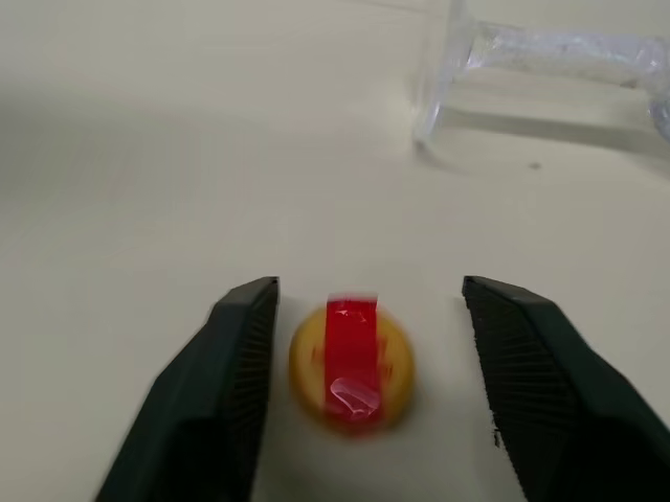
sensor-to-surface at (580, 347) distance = 6.6 cm
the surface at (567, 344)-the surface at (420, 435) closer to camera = the surface at (567, 344)
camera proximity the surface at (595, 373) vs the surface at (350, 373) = the surface at (595, 373)
